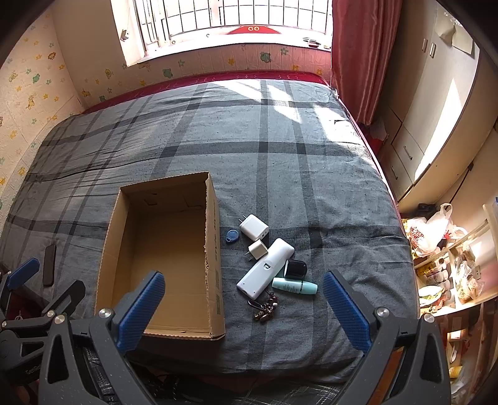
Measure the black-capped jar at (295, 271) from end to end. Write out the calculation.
True size: about 3.7 cm
Edges: (294, 279), (297, 259)
Size in pixels = sqrt((297 - 294)^2 + (279 - 259)^2) = 20 px
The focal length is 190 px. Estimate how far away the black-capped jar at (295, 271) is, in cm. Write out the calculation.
Depth = focal length * true size / size in pixels = 190 * 3.7 / 20 = 35.1 cm
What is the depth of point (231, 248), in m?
0.397
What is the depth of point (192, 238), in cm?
41.4
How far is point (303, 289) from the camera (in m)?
0.329
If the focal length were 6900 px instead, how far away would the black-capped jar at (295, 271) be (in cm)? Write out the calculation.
Depth = focal length * true size / size in pixels = 6900 * 3.7 / 20 = 1276.5 cm
